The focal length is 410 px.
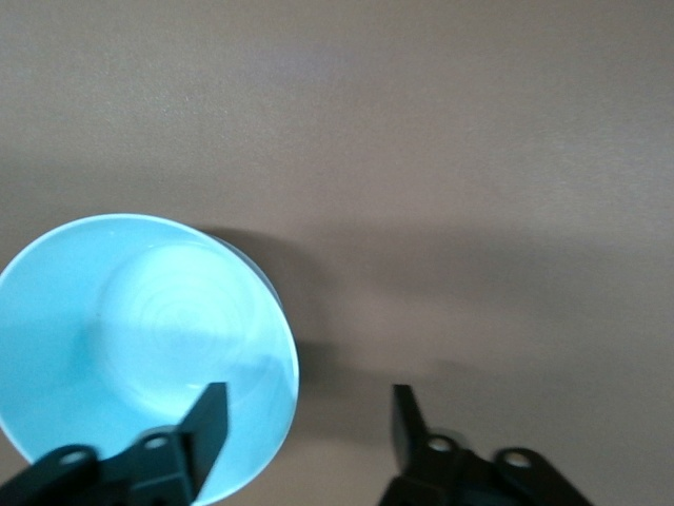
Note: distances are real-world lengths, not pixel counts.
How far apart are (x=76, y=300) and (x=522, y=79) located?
0.701 ft

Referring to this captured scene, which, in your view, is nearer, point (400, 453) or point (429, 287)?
point (400, 453)

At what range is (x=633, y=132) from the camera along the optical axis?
0.174 meters

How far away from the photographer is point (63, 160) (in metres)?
0.179

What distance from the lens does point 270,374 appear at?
0.613 feet

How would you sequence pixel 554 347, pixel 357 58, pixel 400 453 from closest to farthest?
pixel 400 453 → pixel 357 58 → pixel 554 347

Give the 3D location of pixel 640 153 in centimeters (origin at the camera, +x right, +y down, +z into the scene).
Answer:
(13.1, -4.4, 17.6)

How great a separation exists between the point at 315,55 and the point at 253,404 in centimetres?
15.6

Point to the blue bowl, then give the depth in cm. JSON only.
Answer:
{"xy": [126, 327], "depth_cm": 18.7}

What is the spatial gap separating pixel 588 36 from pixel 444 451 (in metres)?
0.173

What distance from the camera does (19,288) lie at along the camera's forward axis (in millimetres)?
149

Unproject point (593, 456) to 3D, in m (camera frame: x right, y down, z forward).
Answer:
(0.126, 0.101, 0.201)

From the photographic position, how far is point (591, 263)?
184 millimetres

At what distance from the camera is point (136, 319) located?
0.613ft

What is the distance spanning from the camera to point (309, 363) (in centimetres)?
19.5

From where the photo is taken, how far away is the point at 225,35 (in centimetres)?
17.0

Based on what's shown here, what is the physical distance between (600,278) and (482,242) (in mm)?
58

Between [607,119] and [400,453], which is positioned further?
[607,119]
